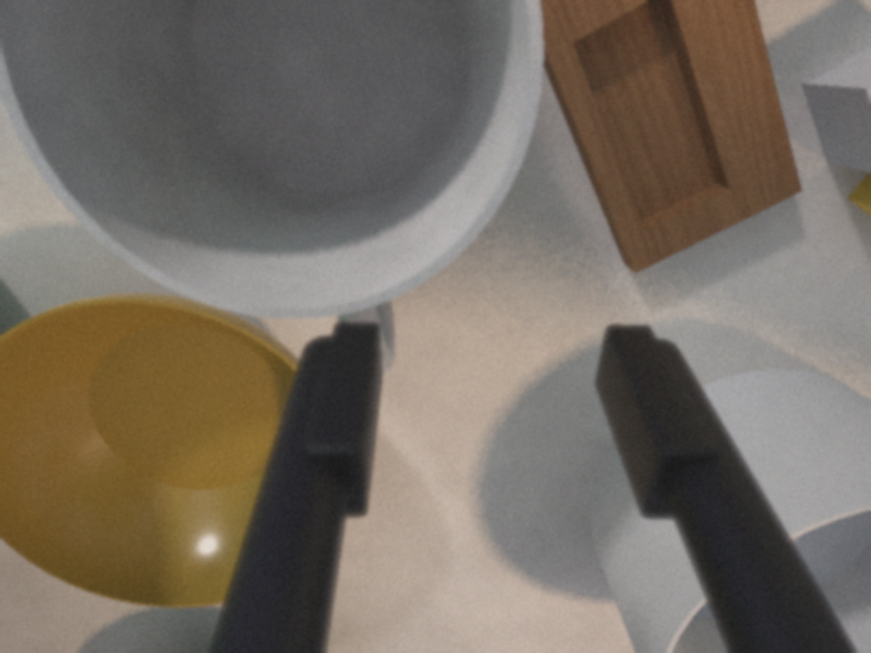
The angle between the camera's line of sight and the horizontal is 65 deg.
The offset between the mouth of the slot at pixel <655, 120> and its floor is 1.0 cm.
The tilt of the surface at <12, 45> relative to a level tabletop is 89 deg.
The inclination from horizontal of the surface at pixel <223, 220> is 88 deg.
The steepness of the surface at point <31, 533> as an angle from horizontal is 74 deg.
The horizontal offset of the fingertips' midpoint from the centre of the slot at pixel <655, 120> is 7.9 cm.
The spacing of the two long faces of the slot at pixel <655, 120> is 3.3 cm.
